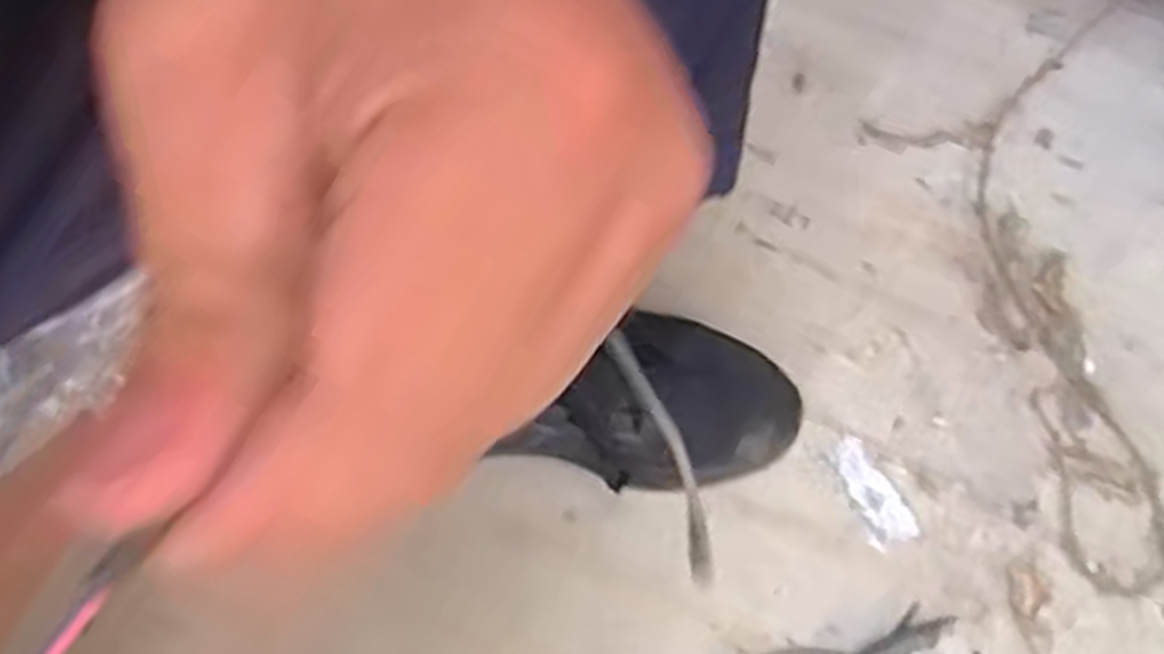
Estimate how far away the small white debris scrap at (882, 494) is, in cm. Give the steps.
Edges: (844, 437), (902, 543)
Actual size ≈ 7.2 cm
Apparent size = √((902 - 844)² + (543 - 437)²) = 121 px
Focal length ≈ 1160 px
Depth = focal length × actual size / apparent size = 1160 × 7.2 / 121 = 69.0 cm
